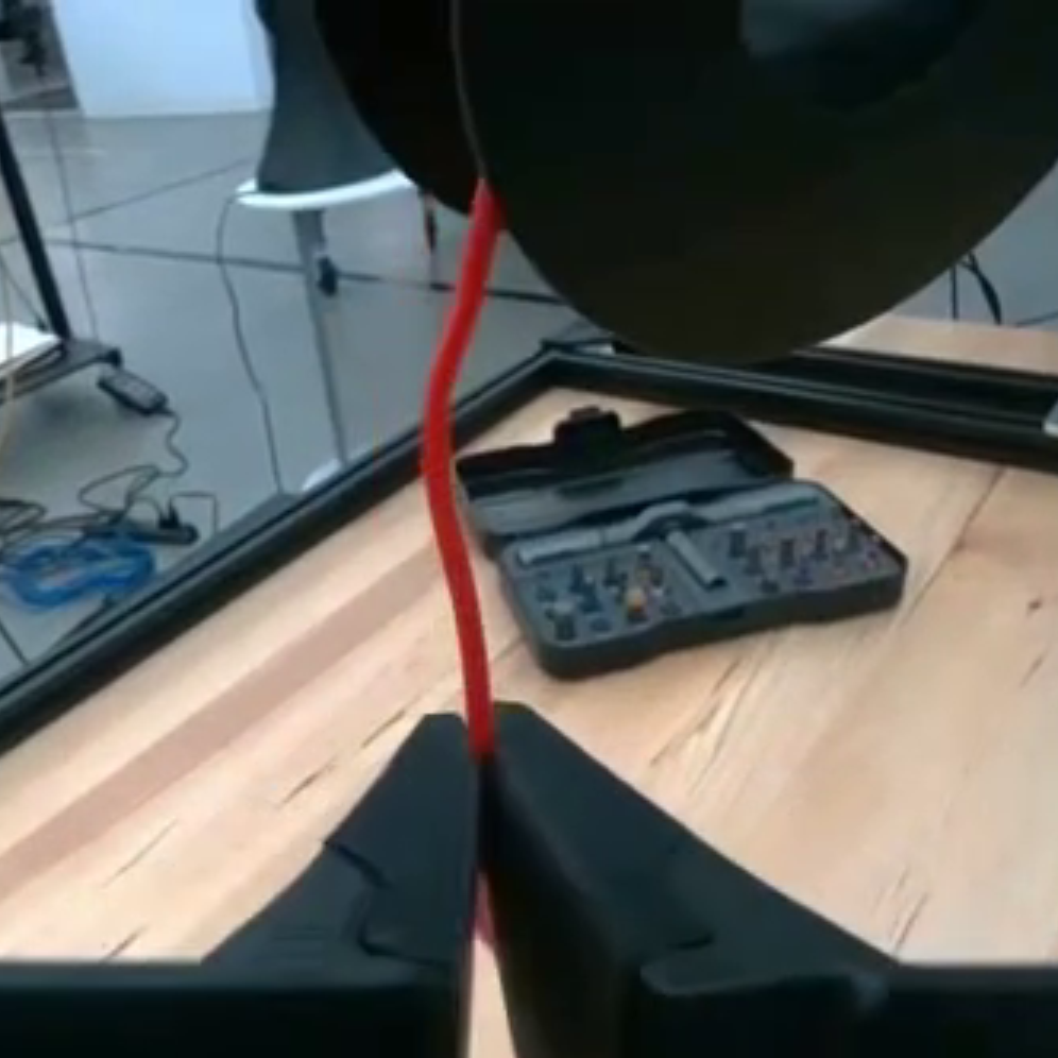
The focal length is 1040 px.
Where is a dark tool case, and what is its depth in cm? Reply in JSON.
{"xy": [667, 546], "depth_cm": 45.9}
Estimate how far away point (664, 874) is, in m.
0.07
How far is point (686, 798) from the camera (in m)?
0.36
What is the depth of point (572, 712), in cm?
40.6
